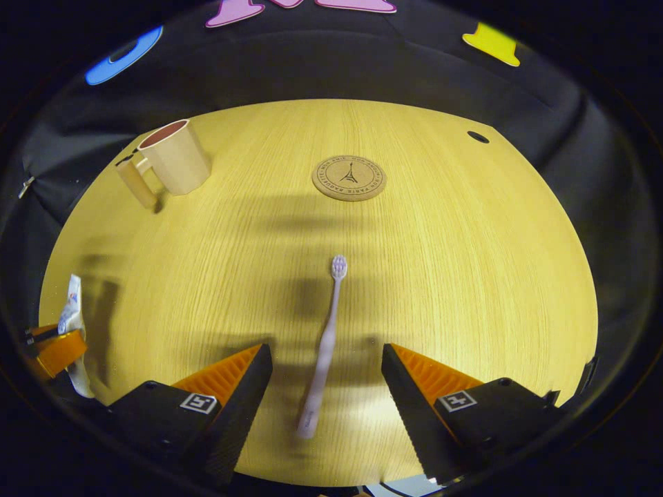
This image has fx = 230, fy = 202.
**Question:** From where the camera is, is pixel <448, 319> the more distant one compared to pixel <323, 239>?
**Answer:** No.

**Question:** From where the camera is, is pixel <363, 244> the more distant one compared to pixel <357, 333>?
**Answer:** Yes.

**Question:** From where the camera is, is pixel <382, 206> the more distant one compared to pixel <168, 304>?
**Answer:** Yes.

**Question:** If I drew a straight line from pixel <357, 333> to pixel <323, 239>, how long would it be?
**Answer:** 10.4 cm

